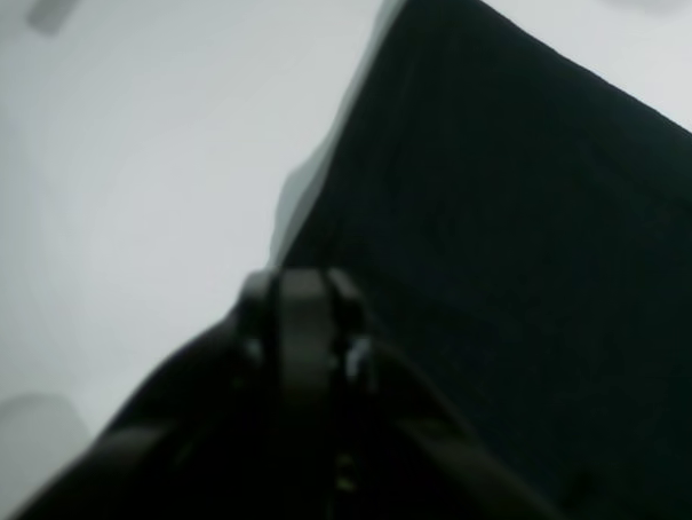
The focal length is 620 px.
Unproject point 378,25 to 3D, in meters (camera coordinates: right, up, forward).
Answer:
(0.013, 0.102, 0.286)

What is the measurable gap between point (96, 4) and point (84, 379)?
0.154 meters

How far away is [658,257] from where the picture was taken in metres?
0.287

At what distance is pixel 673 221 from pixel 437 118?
0.384 ft

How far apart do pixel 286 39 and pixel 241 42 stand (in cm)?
1.9

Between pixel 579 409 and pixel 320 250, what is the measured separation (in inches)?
4.86

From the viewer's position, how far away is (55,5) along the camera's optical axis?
250mm

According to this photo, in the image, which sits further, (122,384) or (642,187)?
(642,187)

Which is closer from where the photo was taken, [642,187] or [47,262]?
[47,262]

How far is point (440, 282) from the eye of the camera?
25.4 centimetres

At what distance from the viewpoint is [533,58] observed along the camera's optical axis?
30.0 cm

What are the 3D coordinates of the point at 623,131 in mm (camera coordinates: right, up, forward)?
(125, 57, 302)

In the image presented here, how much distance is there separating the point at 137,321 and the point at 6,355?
0.045 meters

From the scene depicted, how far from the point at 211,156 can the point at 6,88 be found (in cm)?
8.1

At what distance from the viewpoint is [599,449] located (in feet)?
0.838

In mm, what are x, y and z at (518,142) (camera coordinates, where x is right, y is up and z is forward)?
(74, 50, 283)

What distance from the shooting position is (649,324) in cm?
27.7

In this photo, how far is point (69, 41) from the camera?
9.68 inches

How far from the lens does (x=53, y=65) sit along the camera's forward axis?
24.1cm

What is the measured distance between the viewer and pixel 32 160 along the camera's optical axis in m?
0.226
